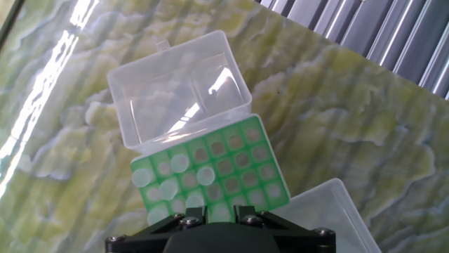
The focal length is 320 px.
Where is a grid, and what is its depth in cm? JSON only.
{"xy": [229, 176], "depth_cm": 27.7}
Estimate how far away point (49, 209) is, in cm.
40.9
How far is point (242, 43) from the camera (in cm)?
41.4
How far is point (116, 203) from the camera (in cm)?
41.0
